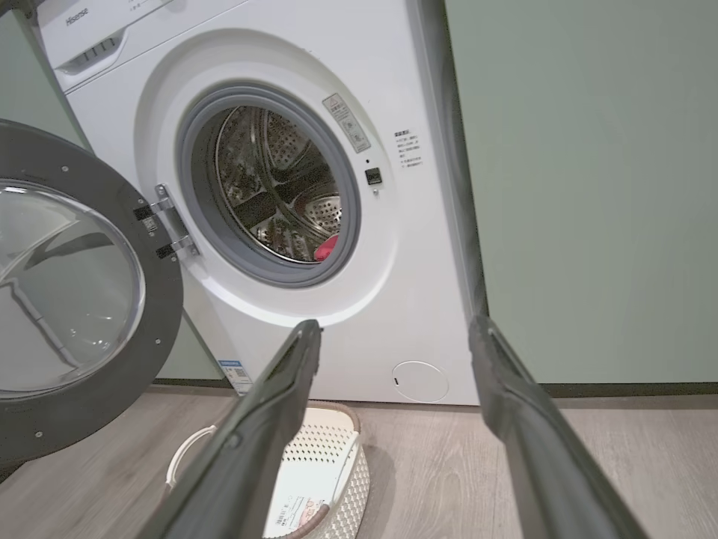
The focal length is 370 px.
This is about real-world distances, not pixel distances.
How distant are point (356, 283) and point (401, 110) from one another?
0.307 metres

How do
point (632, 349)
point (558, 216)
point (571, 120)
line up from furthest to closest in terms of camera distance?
point (632, 349), point (558, 216), point (571, 120)

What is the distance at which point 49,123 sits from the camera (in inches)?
27.12

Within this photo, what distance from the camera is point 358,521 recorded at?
0.543m

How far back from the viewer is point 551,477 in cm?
5.8

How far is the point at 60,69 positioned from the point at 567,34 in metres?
0.767

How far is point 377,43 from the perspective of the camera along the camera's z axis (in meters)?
0.443

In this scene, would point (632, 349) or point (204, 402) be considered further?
point (204, 402)

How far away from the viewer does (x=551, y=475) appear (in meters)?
0.058

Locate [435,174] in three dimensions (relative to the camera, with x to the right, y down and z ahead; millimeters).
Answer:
(107, -131, 497)

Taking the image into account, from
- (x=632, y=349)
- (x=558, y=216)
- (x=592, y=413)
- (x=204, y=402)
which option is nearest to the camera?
(x=558, y=216)

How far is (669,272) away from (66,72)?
98.1 cm

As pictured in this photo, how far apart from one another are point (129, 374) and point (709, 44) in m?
0.916

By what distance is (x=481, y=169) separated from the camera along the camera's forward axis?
18.88 inches

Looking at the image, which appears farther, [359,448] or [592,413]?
[592,413]

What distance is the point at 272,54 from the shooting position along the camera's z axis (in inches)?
19.96

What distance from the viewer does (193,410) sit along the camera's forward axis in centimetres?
102.8

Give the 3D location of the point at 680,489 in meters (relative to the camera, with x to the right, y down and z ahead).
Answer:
(0.472, 0.325, 0.476)

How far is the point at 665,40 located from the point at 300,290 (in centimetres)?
64.5

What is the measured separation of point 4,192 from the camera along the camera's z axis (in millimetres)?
485

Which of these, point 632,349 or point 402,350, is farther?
point 402,350

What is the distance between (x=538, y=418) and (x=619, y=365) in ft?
2.095

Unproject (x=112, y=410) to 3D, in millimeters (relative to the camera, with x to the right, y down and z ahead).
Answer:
(-401, 231, 620)
